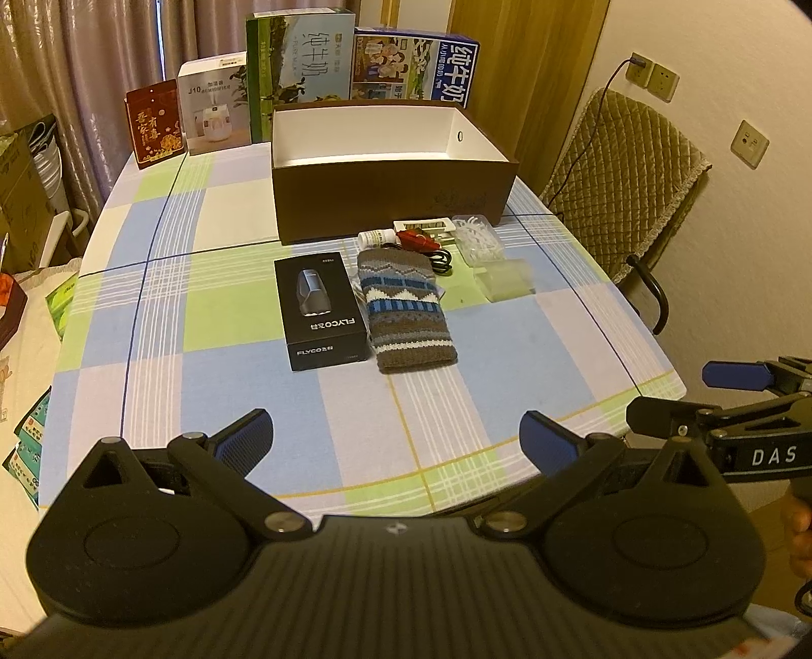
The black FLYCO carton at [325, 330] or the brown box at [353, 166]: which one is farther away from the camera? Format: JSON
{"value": "brown box"}
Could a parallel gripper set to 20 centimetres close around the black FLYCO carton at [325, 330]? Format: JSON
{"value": true}
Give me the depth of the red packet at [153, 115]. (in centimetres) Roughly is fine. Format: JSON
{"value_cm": 54}
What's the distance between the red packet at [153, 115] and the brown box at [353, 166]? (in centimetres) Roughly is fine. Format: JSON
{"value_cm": 47}
